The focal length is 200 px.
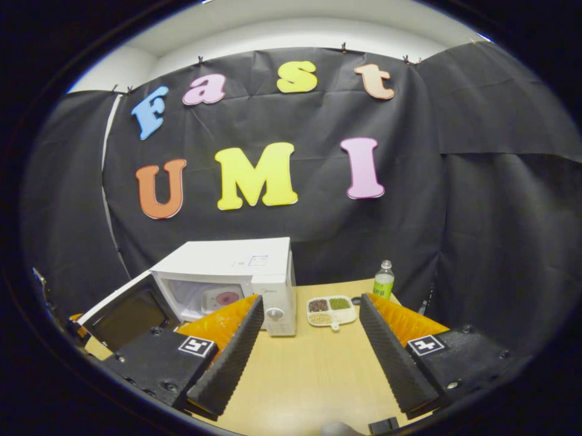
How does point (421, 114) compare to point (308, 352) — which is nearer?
point (308, 352)

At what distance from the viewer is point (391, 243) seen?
2.796 ft

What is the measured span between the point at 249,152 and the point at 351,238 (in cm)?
64.3

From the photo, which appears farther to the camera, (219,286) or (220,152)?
(220,152)

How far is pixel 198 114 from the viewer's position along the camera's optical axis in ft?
2.331

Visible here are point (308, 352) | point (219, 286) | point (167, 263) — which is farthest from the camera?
point (219, 286)

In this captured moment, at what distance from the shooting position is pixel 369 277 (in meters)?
0.899

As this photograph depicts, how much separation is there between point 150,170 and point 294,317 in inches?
37.78

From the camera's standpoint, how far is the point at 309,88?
0.718 metres

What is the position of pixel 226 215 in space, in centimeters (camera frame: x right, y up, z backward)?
(-28.8, 1.5, -82.7)

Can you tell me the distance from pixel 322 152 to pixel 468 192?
711 mm

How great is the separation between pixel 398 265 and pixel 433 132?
826 millimetres

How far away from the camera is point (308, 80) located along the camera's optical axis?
2.312ft

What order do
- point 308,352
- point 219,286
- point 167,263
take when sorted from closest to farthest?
point 308,352
point 167,263
point 219,286

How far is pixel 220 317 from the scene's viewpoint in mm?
102

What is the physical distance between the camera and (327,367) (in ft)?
1.123

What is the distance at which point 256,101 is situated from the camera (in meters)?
0.737

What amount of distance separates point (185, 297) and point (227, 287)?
6.60 inches

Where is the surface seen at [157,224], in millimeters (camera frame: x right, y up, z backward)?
(-680, -31, -807)

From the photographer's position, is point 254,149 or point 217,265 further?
point 254,149

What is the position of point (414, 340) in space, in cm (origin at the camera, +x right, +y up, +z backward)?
(5.7, -6.6, -6.0)

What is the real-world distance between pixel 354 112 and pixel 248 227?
77.5cm

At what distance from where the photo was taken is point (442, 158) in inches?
28.44
